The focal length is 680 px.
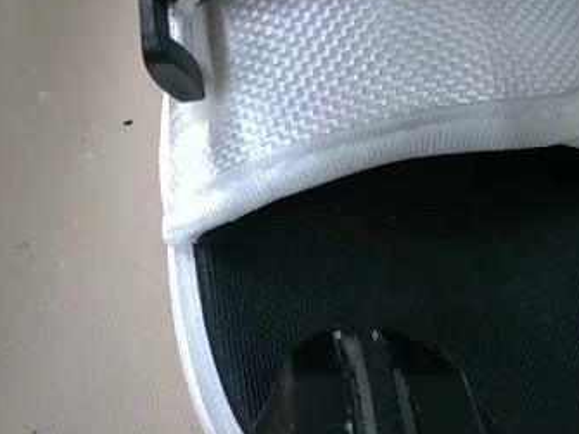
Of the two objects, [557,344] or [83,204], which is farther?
[83,204]

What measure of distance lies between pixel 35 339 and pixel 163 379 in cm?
2.4

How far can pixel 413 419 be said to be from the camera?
6.5 centimetres

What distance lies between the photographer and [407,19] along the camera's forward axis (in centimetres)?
9.8

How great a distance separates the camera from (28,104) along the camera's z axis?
0.144 metres

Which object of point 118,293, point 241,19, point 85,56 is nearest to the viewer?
point 241,19

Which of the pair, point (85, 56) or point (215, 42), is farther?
point (85, 56)

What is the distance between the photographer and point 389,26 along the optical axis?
9.7 cm

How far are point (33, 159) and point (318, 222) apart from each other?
0.066 m

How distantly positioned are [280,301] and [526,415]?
4.3 centimetres

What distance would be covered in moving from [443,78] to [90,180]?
2.89 inches

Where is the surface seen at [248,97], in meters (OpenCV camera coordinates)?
(-0.006, -0.016, 0.096)

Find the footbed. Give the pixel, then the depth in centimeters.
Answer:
[474,268], 10.7 centimeters

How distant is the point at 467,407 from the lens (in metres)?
0.068

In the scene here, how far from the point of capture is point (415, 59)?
0.097 m

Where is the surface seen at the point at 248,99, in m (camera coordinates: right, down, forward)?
(-0.006, -0.016, 0.096)

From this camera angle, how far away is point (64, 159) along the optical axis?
0.452 feet

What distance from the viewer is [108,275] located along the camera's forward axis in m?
0.125
